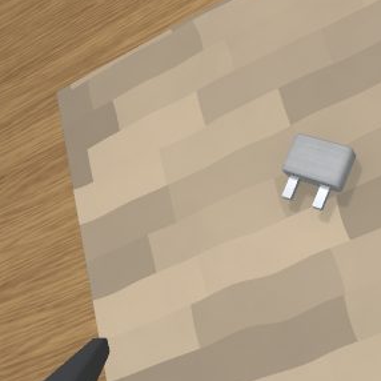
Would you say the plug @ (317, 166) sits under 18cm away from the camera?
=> No.
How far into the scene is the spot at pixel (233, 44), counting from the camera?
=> 36.6cm.
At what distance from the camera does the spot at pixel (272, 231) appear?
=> The camera is 30.1cm from the spot at pixel (272, 231).
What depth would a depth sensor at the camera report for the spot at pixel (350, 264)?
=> I'd say 26.6cm.
